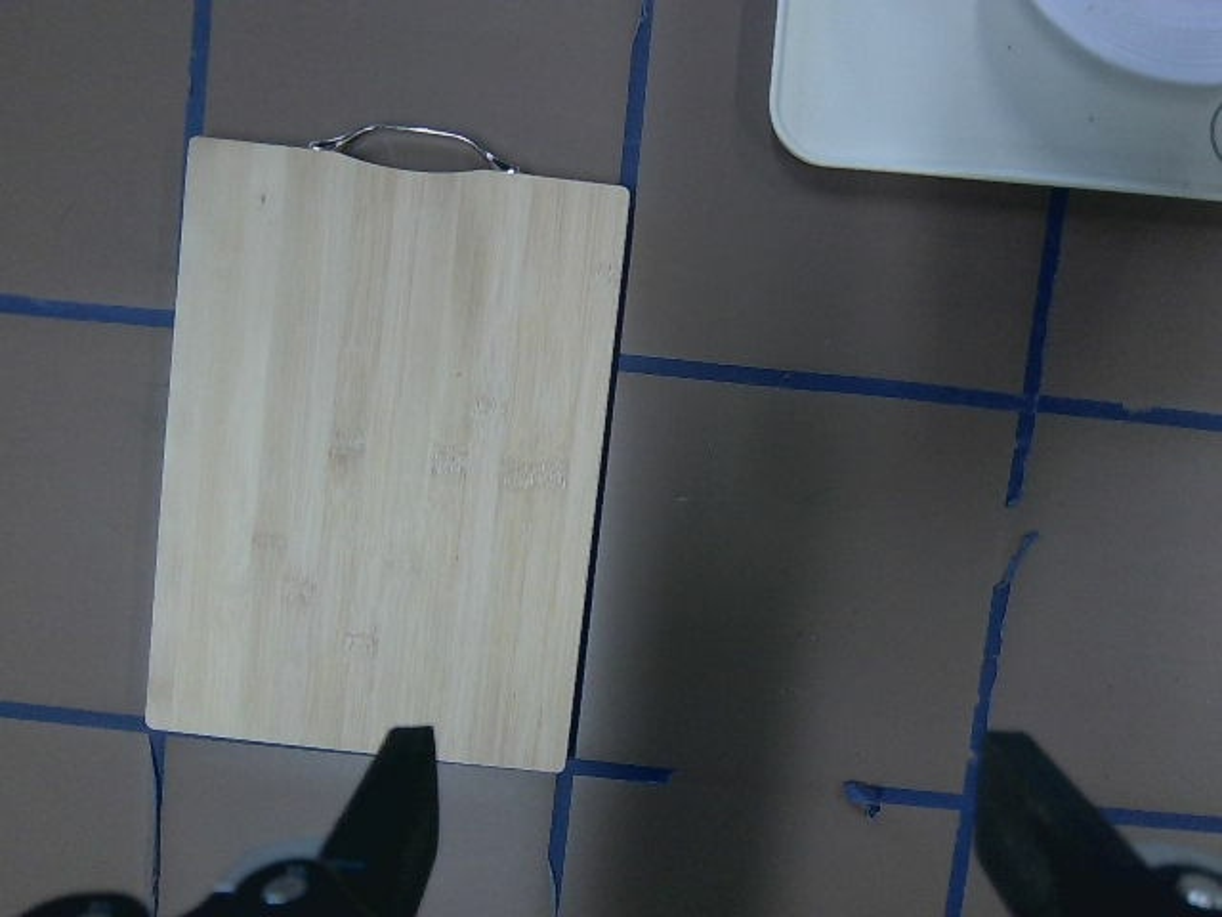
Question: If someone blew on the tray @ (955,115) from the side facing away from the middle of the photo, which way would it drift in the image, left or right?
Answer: Left

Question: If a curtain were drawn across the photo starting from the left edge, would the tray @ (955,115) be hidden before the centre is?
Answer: No

